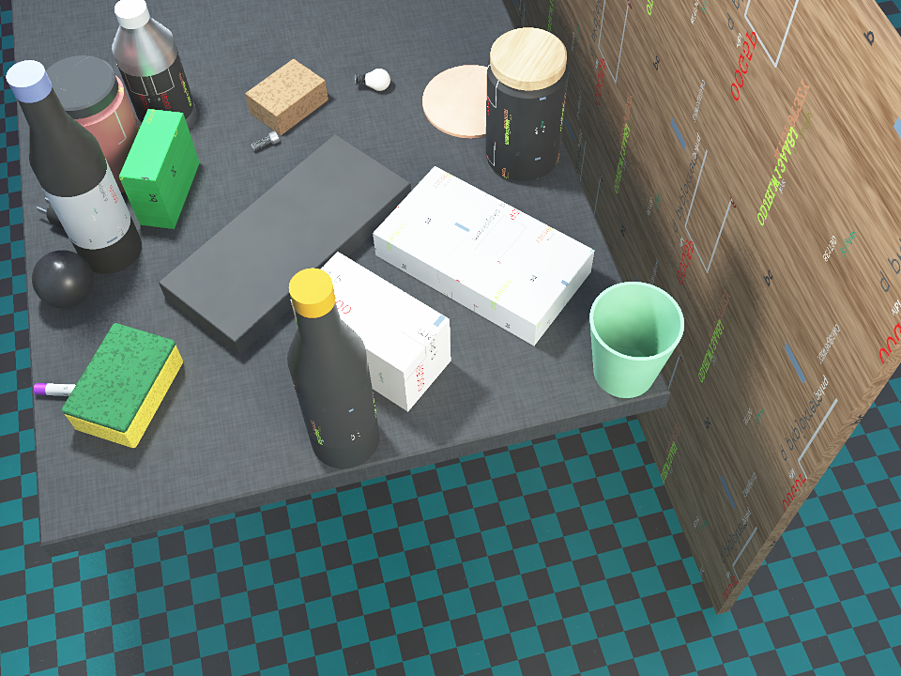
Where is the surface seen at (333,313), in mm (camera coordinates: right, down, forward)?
(-82, -17, 726)

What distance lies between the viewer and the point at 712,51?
1.177 metres

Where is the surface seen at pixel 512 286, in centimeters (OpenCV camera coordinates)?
(5.7, -4.6, 94.2)

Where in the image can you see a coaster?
(458,101)

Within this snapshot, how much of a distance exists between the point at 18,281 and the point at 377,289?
1.330 meters

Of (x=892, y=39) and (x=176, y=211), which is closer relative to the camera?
(x=892, y=39)

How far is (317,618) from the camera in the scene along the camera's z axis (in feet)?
5.356

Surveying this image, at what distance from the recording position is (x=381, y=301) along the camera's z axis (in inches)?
35.20

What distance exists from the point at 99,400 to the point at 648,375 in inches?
18.39

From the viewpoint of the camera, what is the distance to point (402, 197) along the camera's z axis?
1.028 metres

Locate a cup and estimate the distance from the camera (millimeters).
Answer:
[633, 333], 930 millimeters

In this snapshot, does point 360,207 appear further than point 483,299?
Yes

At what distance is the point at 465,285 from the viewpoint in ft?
3.103

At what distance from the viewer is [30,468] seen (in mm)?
1777

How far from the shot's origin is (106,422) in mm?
876

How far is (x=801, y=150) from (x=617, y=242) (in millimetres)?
673

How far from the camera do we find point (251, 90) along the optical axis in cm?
108.7

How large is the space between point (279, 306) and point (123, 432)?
18.0 centimetres

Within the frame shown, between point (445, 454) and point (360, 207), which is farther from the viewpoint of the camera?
point (360, 207)
